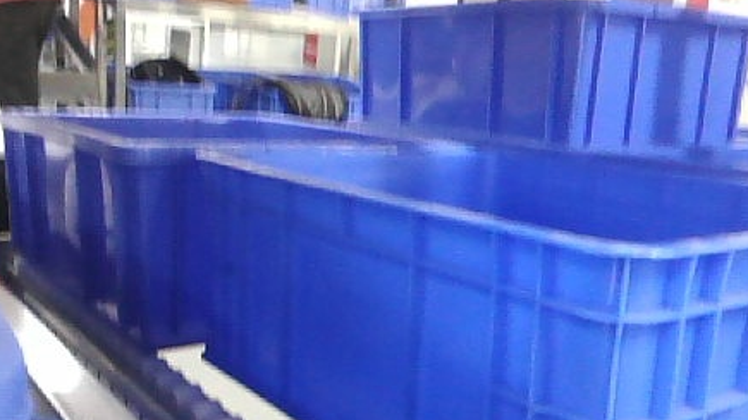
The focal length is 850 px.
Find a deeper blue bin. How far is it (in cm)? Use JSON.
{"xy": [575, 74], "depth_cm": 93.1}
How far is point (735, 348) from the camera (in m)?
0.398
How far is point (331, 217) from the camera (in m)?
0.490
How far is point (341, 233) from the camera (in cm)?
48.4
